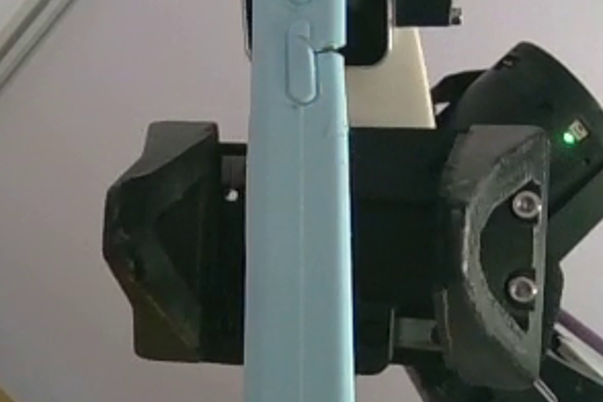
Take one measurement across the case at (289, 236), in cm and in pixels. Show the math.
Real span ≈ 1.2 cm
Endpoints: (247, 236), (349, 236)
Span in the image = 349 − 247 = 102 px
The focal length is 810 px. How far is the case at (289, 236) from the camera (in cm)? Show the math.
Depth = focal length × real span / span in the image = 810 × 1.2 / 102 = 9.5 cm
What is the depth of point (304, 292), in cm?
9.1
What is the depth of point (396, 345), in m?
0.23
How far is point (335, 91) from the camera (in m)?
0.10
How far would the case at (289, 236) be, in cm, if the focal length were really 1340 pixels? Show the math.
Depth = focal length × real span / span in the image = 1340 × 1.2 / 102 = 15.8 cm
